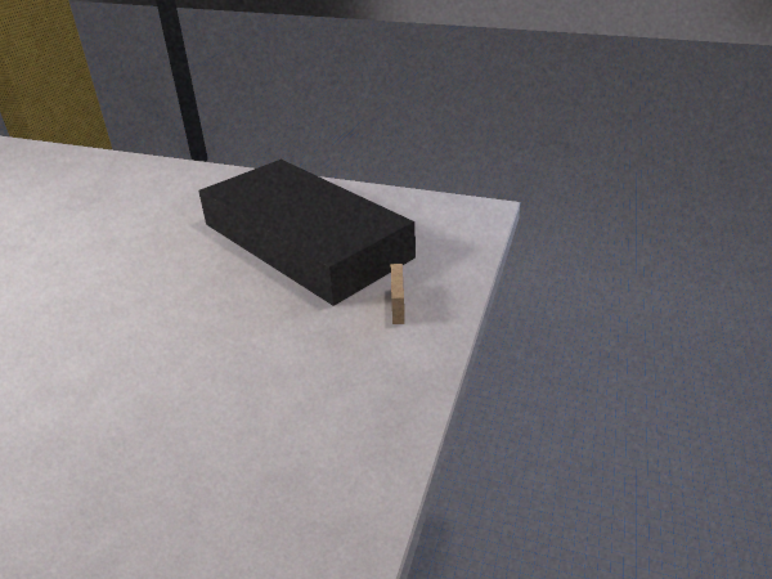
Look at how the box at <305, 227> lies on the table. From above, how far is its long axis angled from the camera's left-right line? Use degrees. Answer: 46
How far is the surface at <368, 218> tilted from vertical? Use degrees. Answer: 90
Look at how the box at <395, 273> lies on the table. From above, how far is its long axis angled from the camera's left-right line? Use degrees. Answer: 90
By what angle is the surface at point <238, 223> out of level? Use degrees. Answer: 89
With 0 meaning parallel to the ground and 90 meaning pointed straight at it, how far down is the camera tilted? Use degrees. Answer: 36
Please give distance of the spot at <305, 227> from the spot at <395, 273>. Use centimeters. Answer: 12.6
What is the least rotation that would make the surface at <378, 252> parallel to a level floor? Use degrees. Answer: 90
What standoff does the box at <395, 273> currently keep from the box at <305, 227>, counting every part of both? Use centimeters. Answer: 2.4
